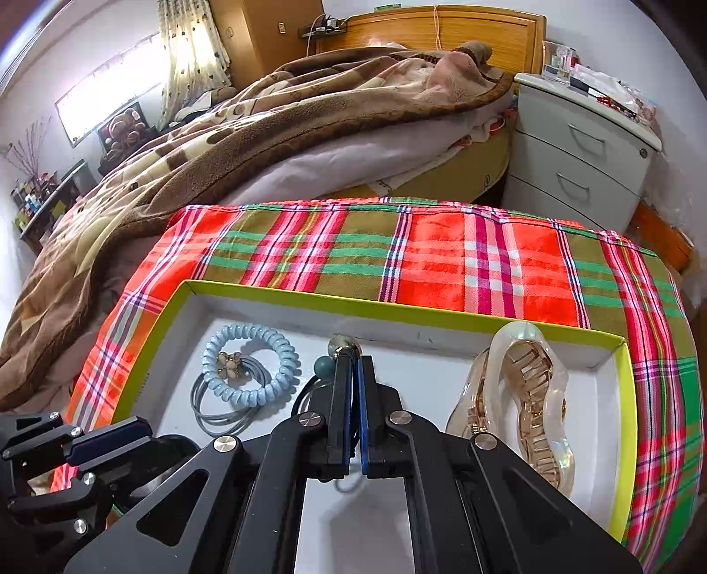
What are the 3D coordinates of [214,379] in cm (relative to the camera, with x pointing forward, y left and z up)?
(12.7, 7.2, -4.4)

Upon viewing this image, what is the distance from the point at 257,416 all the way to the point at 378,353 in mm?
75

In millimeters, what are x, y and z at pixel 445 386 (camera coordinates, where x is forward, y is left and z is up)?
(126, -47, -45)

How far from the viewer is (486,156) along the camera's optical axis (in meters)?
0.564

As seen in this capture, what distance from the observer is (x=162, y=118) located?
137.1cm

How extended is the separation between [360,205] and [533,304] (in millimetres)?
155

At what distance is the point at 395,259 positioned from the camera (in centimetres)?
17.6

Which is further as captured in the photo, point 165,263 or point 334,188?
point 334,188

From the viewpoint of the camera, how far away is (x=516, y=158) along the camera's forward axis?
1.864 feet

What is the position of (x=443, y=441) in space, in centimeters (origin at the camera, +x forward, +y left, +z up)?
(6.5, -2.6, -4.0)

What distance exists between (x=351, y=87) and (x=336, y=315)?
87.4cm

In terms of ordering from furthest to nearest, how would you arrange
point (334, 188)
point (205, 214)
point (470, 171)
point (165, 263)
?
point (470, 171) → point (334, 188) → point (205, 214) → point (165, 263)

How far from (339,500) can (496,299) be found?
0.139 m

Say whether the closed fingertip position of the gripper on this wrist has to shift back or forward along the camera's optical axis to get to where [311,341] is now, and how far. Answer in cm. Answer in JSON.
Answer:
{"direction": "forward", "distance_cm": 2.4}

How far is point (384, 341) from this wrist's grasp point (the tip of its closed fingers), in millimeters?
24

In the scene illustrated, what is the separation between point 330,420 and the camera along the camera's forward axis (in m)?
0.079

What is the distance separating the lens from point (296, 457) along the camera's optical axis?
0.199 feet

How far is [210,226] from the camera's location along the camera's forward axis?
243 millimetres

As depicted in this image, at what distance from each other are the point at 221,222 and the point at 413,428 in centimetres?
25.5

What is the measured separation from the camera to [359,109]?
397 mm

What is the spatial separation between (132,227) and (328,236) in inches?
12.85

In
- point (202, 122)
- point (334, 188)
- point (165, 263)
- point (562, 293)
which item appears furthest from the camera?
point (202, 122)

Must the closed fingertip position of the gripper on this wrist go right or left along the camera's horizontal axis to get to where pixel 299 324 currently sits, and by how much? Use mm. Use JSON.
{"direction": "left", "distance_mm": 30}

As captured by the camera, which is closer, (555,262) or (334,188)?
(555,262)

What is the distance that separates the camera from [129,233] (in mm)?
298

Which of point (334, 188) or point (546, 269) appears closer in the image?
point (546, 269)

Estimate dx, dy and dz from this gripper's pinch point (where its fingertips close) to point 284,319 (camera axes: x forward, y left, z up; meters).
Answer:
(0.025, 0.040, 0.024)
